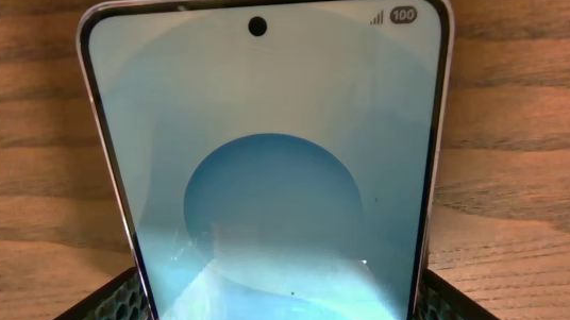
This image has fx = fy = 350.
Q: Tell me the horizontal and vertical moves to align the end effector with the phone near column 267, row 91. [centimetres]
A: left 0.1 centimetres, then up 5.5 centimetres
